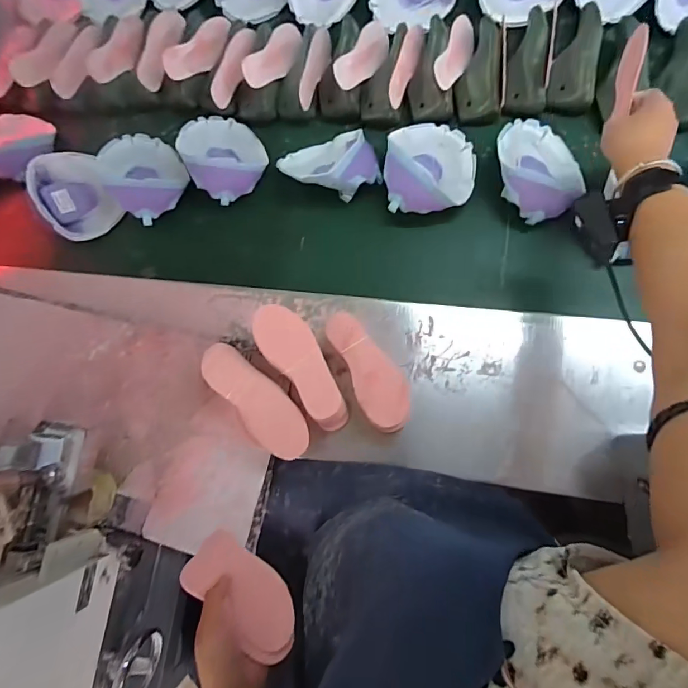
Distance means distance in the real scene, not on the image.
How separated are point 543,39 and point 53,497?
2.977ft

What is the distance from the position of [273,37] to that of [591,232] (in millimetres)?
592

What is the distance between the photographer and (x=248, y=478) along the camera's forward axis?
2.003 ft

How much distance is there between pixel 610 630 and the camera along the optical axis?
0.199m

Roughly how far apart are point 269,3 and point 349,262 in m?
0.513

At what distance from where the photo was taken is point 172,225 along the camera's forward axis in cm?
70.5

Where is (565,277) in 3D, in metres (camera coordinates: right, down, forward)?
(0.317, -0.095, 0.624)

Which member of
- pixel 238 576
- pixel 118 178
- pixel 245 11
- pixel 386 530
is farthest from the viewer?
pixel 245 11

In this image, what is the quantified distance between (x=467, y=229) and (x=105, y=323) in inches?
22.54

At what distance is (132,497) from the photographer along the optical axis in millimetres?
616

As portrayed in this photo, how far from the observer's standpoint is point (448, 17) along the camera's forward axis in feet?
2.315

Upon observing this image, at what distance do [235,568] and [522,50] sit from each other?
2.726 feet

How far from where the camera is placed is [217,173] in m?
0.674

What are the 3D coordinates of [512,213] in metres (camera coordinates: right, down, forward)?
(0.252, -0.195, 0.651)

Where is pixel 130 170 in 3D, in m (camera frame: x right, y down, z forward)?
(-0.349, -0.285, 0.714)

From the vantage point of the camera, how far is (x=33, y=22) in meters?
0.774

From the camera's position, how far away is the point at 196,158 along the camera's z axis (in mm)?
669

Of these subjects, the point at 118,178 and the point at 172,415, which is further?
the point at 118,178

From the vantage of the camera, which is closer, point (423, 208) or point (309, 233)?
point (423, 208)

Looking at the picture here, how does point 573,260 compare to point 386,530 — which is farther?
point 573,260

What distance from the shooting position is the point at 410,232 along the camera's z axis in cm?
67.9

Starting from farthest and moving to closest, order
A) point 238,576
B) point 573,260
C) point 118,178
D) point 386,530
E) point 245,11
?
1. point 245,11
2. point 118,178
3. point 573,260
4. point 238,576
5. point 386,530

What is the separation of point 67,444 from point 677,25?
1.031m
